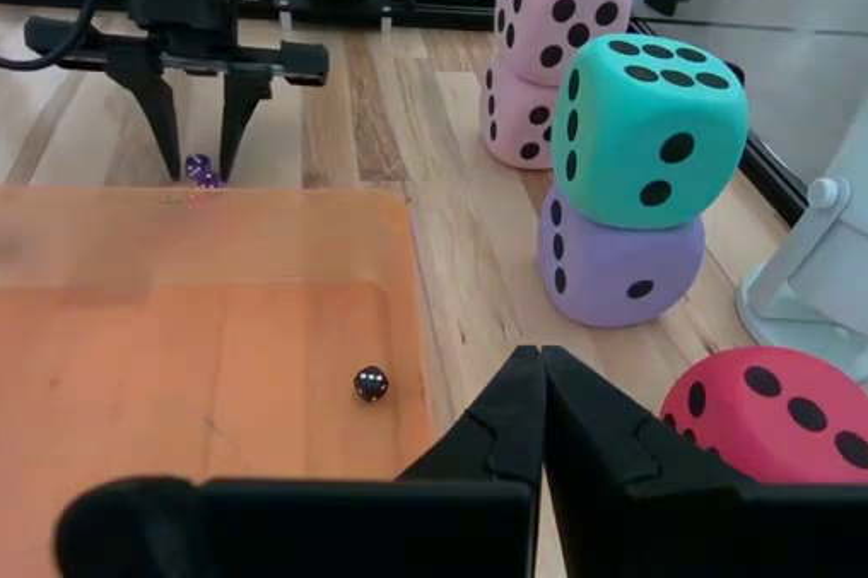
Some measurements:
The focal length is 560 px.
Suppose something hits the soft lilac cube die at (626, 269) on the side opposite the soft red cube die at (780, 423). Does the soft lilac cube die at (626, 269) move left or right in the image?
Answer:
right
If a flashlight at the soft lilac cube die at (626, 269) were aimed straight at the soft red cube die at (780, 423), which way across the photo would its beam point, left or right?
Answer:
right
Between the soft teal cube die at (650, 120) and the image centre, which has the larger pixel x-coordinate, the object or the centre?
Answer:
the object
